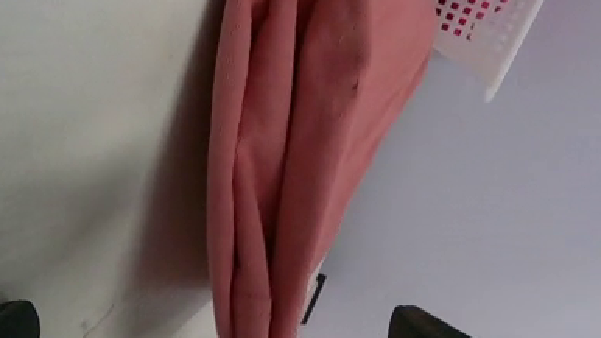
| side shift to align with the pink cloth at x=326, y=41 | 3.2 cm to the right |
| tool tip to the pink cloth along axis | 7.8 cm |
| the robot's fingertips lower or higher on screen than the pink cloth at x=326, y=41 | lower |
